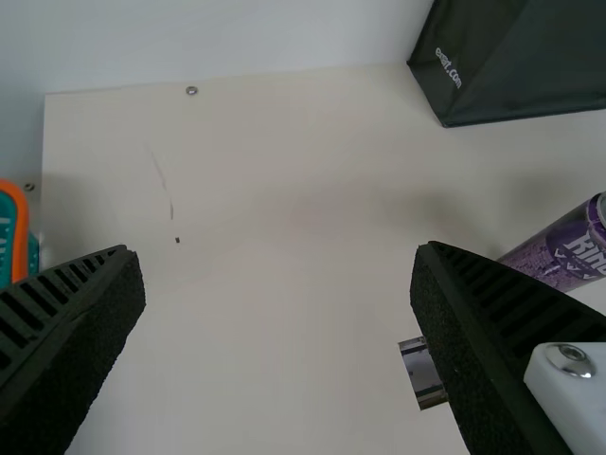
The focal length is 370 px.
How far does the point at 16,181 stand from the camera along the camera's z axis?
0.54m

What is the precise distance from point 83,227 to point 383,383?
1.073ft

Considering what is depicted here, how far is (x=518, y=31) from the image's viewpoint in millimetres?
374

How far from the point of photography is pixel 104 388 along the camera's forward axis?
12.02 inches

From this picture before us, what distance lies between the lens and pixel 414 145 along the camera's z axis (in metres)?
0.47

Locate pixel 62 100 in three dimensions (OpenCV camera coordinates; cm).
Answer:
(-28.7, -14.5, 43.7)

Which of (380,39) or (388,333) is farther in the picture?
(380,39)

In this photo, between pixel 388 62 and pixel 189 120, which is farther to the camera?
pixel 388 62

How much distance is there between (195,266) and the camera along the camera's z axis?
36.2cm

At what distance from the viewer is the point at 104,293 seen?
0.304 feet

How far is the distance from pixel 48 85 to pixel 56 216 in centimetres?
17.2

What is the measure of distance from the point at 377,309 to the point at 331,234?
0.296ft

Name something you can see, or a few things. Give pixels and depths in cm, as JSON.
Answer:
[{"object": "can", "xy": [567, 247], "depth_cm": 28.7}]

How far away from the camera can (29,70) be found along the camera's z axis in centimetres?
40.8

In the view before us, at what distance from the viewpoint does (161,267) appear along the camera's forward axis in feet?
1.17

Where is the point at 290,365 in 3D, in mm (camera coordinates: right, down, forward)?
(-12, 129, 331)

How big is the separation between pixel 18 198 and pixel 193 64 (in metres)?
0.25

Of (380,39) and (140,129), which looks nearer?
(140,129)
